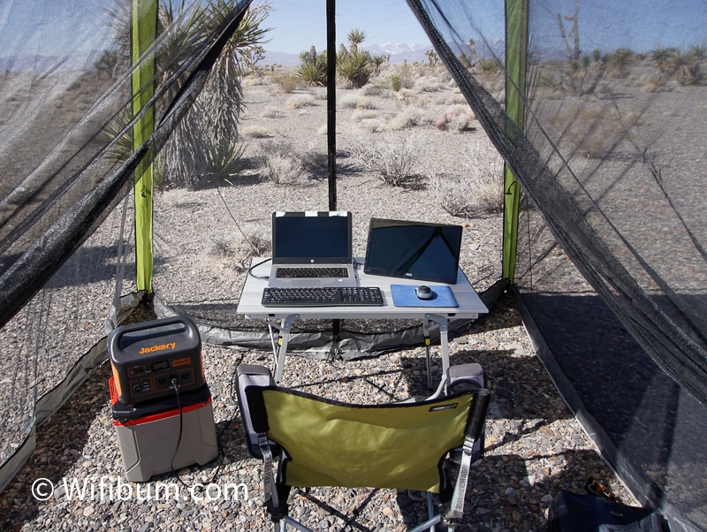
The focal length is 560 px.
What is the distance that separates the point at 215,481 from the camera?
2.82m

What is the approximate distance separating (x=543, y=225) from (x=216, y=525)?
2.64m

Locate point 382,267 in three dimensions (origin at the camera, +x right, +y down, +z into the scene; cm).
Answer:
(17, 1, 333)

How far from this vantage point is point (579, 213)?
82.0 inches

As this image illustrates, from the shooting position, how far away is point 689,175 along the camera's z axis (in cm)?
181

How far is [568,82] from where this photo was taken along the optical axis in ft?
7.92

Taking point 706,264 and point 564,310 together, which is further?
point 564,310

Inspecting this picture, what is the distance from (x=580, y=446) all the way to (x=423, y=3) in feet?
7.98

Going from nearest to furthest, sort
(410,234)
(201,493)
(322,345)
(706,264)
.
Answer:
1. (706,264)
2. (201,493)
3. (410,234)
4. (322,345)

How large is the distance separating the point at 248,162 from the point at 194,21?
22.9 feet

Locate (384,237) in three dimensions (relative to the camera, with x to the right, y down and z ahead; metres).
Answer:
(0.19, -0.17, 3.35)

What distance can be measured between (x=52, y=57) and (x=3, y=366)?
1.43m

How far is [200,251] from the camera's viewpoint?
5.95 metres

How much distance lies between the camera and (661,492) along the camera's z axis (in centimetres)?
248

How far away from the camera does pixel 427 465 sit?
6.64ft

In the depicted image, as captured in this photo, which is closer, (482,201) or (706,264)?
(706,264)

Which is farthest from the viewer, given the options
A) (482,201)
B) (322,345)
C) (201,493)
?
(482,201)

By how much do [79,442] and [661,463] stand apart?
2.95 m

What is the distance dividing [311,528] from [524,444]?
1252 mm

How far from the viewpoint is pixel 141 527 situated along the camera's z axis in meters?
2.54

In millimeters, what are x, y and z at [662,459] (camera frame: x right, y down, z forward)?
(1383, 865, 2494)

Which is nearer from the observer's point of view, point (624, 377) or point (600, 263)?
point (600, 263)

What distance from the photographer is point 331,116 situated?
3406 mm
